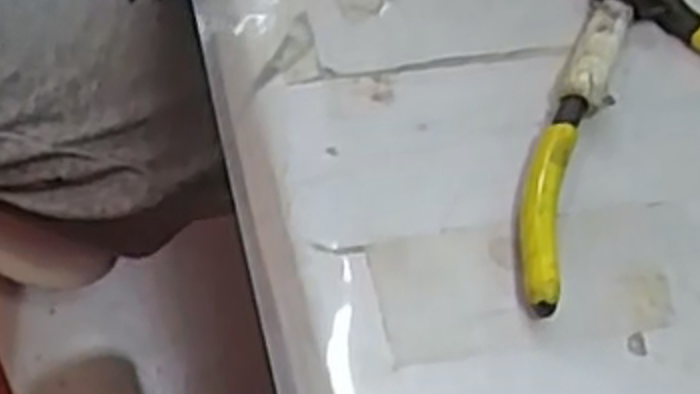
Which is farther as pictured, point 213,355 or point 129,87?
point 213,355

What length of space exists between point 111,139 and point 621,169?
353mm

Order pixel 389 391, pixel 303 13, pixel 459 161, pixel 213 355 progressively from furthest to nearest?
pixel 213 355
pixel 303 13
pixel 459 161
pixel 389 391

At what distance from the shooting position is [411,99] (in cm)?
35.3

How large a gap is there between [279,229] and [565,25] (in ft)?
0.399

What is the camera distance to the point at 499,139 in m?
0.343

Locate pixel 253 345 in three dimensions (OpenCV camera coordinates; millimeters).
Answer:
(-91, 138, 1093)

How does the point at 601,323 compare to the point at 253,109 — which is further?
the point at 253,109

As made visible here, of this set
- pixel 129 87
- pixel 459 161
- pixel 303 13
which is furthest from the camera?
pixel 129 87

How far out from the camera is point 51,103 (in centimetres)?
60.8

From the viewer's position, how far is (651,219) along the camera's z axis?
0.330 m

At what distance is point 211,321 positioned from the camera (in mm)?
1099

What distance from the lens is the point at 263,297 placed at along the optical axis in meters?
0.306

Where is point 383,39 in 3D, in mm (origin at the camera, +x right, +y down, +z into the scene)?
(10, -49, 364)

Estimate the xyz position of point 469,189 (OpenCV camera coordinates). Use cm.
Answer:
(3.4, -0.2, 33.0)

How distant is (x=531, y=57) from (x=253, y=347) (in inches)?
30.02

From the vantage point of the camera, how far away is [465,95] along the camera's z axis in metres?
0.356

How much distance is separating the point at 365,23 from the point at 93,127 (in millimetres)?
286

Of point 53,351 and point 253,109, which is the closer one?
point 253,109

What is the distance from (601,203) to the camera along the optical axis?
0.332 meters

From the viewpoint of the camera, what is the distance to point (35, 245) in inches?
37.29

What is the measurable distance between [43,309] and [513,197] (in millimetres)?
902

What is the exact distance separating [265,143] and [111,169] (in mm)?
329
